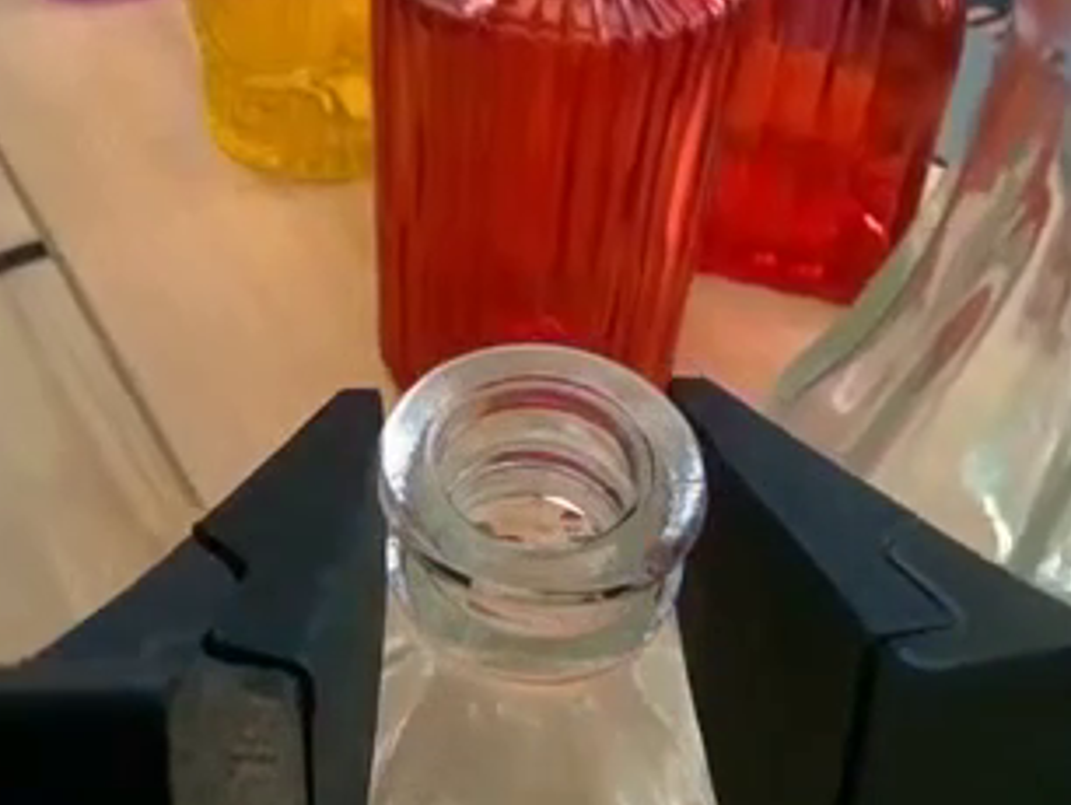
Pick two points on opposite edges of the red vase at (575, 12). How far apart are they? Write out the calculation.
True span ~ 5.4 cm
Opposite edges: (372, 15), (736, 10)
Span in the image = sqrt((736 - 372)**2 + (15 - 10)**2) = 364 px
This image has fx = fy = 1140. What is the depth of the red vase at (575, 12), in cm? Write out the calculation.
Depth = focal length * true span / span in the image = 1140 * 5.4 / 364 = 16.9 cm
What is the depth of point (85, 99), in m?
0.30
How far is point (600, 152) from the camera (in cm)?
17.2
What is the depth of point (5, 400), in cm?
41.3
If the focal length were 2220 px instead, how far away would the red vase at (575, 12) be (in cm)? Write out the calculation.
Depth = focal length * true span / span in the image = 2220 * 5.4 / 364 = 32.9 cm
